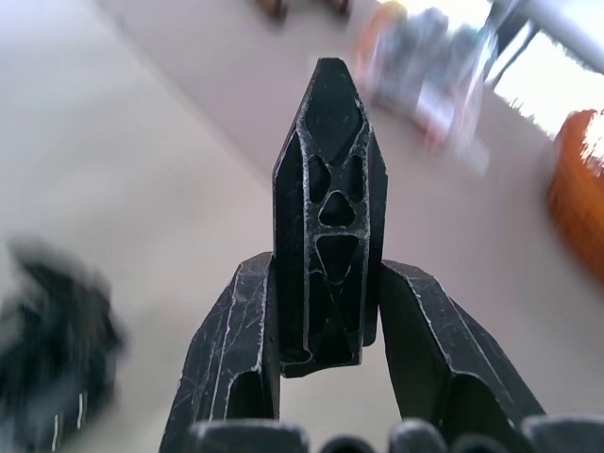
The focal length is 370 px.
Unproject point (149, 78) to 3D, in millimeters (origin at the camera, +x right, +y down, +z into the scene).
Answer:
(-136, -127, 324)

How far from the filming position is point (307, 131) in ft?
0.277

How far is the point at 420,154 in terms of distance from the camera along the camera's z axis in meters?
0.389

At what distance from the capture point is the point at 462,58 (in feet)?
1.285

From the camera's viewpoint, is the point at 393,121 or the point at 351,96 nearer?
the point at 351,96

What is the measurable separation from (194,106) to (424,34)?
24.9 cm

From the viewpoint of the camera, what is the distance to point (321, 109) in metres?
0.086

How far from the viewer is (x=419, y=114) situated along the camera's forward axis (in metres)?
0.350

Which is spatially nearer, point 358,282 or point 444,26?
point 358,282

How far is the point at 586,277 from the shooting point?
14.36 inches

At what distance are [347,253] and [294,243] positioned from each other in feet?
0.041

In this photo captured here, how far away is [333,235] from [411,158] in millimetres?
322

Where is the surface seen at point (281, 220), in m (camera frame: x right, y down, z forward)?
(-0.005, 0.000, 0.084)

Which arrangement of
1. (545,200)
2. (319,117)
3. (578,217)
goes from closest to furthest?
(319,117) → (578,217) → (545,200)

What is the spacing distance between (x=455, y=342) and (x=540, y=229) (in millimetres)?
387

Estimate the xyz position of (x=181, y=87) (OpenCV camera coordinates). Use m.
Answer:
(-0.109, -0.121, 0.331)

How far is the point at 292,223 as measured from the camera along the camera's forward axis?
84 mm

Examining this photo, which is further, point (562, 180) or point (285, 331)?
point (562, 180)

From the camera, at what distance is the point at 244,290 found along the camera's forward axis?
0.073 m

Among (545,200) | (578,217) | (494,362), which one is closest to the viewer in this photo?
(494,362)

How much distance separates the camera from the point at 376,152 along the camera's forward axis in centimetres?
8.6

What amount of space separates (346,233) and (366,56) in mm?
324
